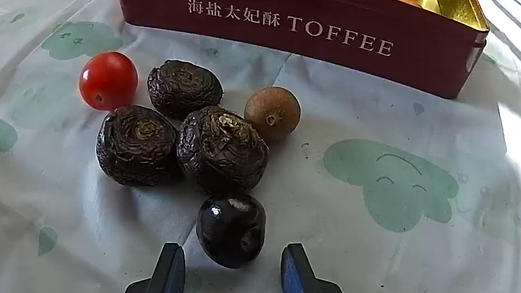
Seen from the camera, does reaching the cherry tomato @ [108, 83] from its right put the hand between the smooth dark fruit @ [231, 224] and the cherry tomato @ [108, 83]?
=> yes
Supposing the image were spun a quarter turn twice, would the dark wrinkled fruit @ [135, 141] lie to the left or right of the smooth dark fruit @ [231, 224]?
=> right
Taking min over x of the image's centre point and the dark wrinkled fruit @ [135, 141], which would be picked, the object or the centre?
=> the object
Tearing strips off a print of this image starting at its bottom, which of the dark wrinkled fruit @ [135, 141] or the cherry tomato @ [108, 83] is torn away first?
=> the dark wrinkled fruit
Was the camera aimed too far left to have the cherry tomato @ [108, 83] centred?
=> no
